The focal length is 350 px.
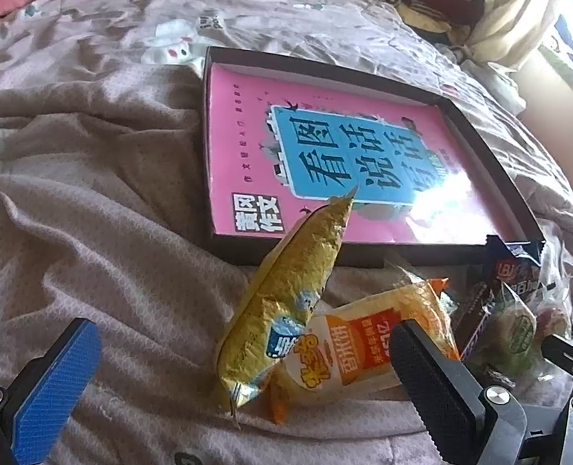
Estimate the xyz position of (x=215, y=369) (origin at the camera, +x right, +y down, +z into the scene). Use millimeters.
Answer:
(-29, 58, 135)

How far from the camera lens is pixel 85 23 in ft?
1.094

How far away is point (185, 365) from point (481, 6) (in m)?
2.177

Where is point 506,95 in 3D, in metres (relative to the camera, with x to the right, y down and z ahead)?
(0.993, -0.583, 1.218)

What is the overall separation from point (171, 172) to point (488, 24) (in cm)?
193.3

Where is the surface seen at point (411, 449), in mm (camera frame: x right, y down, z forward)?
(69, 112, 147)

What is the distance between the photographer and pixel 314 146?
0.928 feet

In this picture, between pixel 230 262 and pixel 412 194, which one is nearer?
pixel 230 262

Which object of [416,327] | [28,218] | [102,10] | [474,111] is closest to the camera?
[416,327]

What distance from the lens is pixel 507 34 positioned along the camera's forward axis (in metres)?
1.275

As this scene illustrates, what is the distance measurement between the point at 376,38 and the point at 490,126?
31.5cm

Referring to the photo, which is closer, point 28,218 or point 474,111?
point 28,218

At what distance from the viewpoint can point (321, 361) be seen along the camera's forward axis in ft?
0.482

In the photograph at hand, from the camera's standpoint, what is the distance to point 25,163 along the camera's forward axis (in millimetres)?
191

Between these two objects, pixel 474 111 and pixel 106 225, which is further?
pixel 474 111

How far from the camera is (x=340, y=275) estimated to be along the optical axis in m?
0.201

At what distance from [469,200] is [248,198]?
221 millimetres

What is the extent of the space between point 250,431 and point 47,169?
0.208 meters

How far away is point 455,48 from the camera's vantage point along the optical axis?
1.439m

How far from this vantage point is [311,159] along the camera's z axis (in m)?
0.271

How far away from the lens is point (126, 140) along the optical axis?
0.720 ft

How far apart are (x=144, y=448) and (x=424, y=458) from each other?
13.8 centimetres

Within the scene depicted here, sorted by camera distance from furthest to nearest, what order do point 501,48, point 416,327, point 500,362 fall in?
point 501,48, point 500,362, point 416,327
